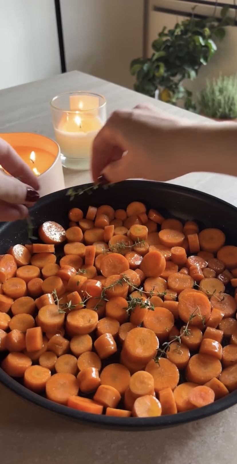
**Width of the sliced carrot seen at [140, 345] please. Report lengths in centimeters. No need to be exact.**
Roughly 3 cm

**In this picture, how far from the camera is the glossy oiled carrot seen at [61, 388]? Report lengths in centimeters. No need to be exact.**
Roughly 49 cm

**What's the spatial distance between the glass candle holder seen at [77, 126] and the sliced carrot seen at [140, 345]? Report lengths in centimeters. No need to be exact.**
Roughly 31 cm

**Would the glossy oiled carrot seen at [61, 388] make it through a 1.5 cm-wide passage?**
No

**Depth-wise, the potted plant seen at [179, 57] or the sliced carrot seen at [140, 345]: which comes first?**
The sliced carrot

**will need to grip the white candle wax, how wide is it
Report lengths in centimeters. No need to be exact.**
Roughly 6 cm

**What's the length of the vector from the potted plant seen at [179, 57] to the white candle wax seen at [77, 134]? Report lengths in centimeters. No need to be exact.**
Roughly 63 cm

